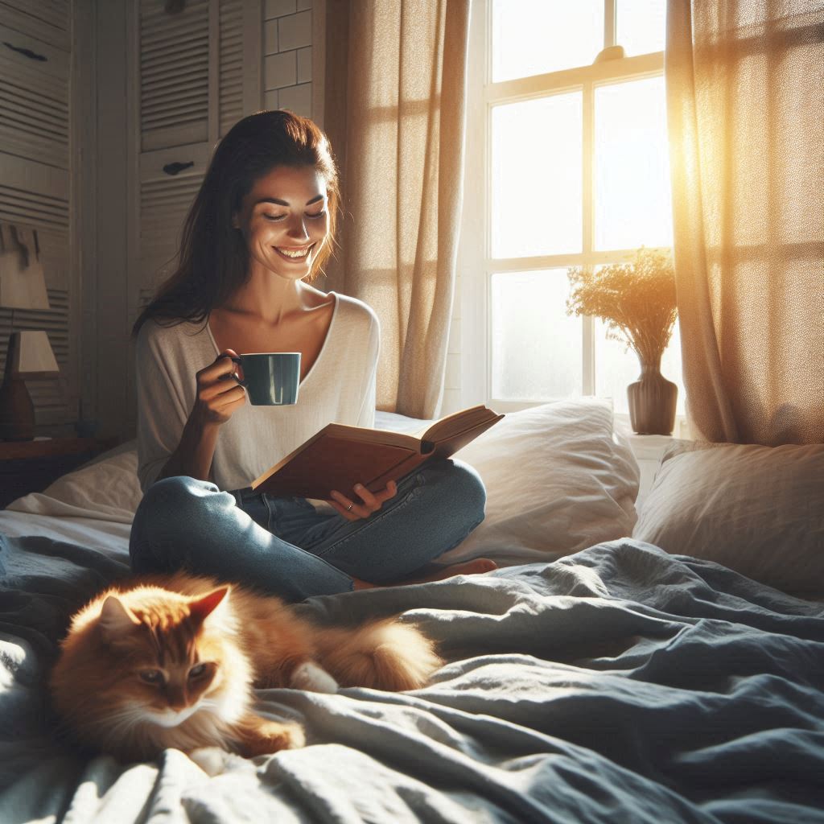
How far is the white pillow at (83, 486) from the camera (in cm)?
205.5
